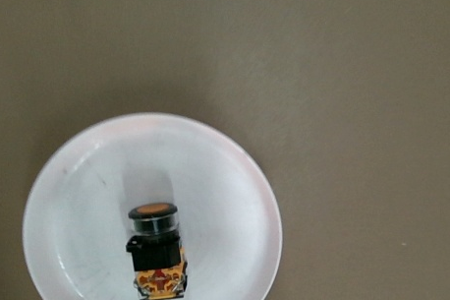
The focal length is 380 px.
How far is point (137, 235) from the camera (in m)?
0.270
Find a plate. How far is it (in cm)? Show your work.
Position in the image: (229, 219)
Edges: (32, 189), (273, 279)
Size in the image = √((273 − 32)² + (279 − 189)²) = 257 px
Actual size ≈ 18.8 cm
Depth = focal length × actual size ÷ size in the image = 380 × 18.8 ÷ 257 = 27.8 cm
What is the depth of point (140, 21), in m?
0.267
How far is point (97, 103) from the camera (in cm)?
27.3
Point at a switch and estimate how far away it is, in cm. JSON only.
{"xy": [155, 249], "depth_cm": 26.7}
